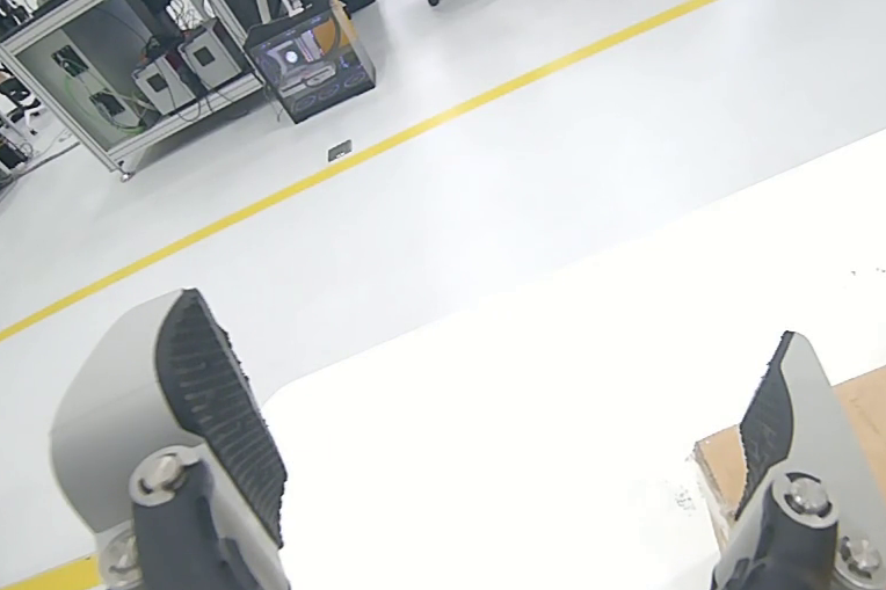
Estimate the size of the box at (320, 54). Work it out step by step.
Physical span ≈ 49.9 cm
Edge pixels: (265, 83), (356, 36)
Apparent span = √((356 - 265)² + (83 - 36)²) = 102 px
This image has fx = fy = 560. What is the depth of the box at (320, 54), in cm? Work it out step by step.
Distance from the camera = focal length · physical span / apparent span = 560 · 49.9 / 102 = 274.0 cm
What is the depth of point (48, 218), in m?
3.15
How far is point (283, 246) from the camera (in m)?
2.03
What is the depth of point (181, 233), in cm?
237.3
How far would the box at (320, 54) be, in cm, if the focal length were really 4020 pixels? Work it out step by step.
Distance from the camera = focal length · physical span / apparent span = 4020 · 49.9 / 102 = 1966.6 cm
